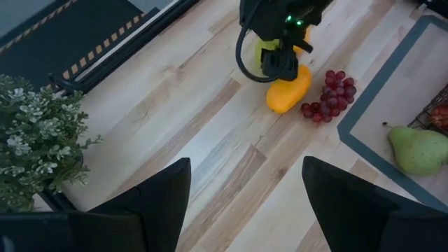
To line the gripper up with the green pear, it needs to move 12 inches to the right.
The distance separating the red fruit at <316, 116> from the fingertips is 14 inches.
The green pear sits 14 inches from the camera.
